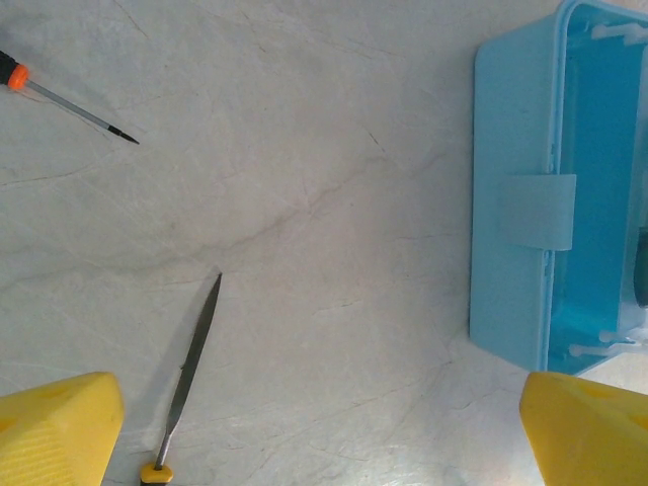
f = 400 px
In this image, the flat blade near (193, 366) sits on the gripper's left.
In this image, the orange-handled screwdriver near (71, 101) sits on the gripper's left.
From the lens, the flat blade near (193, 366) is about 229 mm away.
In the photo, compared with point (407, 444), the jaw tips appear higher.
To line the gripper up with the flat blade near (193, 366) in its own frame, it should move 72 mm to the left and 91 mm down.
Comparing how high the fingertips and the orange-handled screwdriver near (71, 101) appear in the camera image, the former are lower.
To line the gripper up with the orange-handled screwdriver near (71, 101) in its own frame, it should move 116 mm to the left and 52 mm up.
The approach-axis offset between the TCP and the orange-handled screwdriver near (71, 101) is 127 mm.
